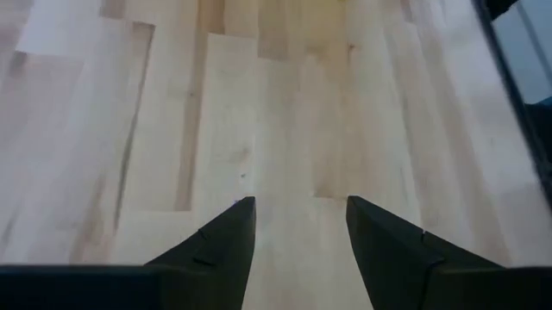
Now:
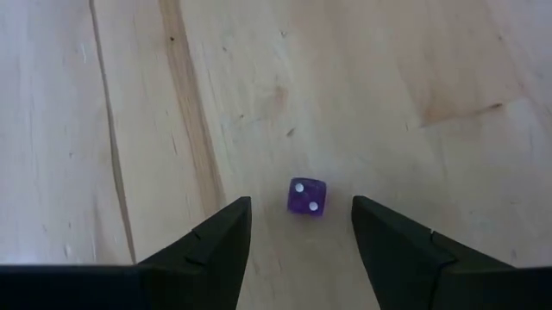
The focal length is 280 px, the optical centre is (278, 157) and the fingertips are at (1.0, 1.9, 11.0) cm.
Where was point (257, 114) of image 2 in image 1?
[228, 158]
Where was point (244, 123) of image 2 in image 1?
[218, 160]
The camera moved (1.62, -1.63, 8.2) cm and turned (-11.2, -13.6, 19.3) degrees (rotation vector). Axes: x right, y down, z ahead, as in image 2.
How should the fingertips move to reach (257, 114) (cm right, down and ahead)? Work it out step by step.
Same point in image 1: (228, 158)
Lens distortion: small
Corrected for the turn = (228, 158) rotated by (11.2, 13.6, -19.3) degrees = (288, 109)
Shift in x = 288 − 257 = 31 px
Pixels from centre = 288 − 278 = 10 px
Depth = (focal length × move right − pixels from centre × move ahead) / shift = (280 × 1.62 − 10 × 8.2) / 31 = (453.6 − 82) / 31 = 371.6 / 31 = 12.0 cm
Right of the camera = (x − centre x) × depth / focal length = (257 − 278) × 12.0 / 280 = -0.9 cm
Down from the camera = (y − centre y) × depth / focal length = (114 − 157) × 12.0 / 280 = -1.8 cm
From the fingertips = (right, down, depth) − fingertips = (-0.9, -1.8, 12.0) − (1.0, 1.9, 11.0) = (-1.9, -3.7, 1.0) cm
Between the fingers? no
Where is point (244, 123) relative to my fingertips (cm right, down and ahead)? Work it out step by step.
Same point in image 1: (218, 160)
Lens distortion: small
Corrected for the turn = (218, 160) rotated by (11.2, 13.6, -19.3) degrees = (279, 115)
Shift in x = 279 − 244 = 35 px
Pixels from centre = 279 − 278 = 1 px
Depth = (focal length × move right − pixels from centre × move ahead) / shift = (280 × 1.62 − 1 × 8.2) / 35 = (453.6 − 8.2) / 35 = 445.4 / 35 = 12.7 cm
Right of the camera = (x − centre x) × depth / focal length = (244 − 278) × 12.7 / 280 = -1.5 cm
Down from the camera = (y − centre y) × depth / focal length = (123 − 157) × 12.7 / 280 = -1.5 cm
From the fingertips = (right, down, depth) − fingertips = (-1.5, -1.5, 12.7) − (1.0, 1.9, 11.0) = (-2.5, -3.4, 1.7) cm
Between the fingers? no
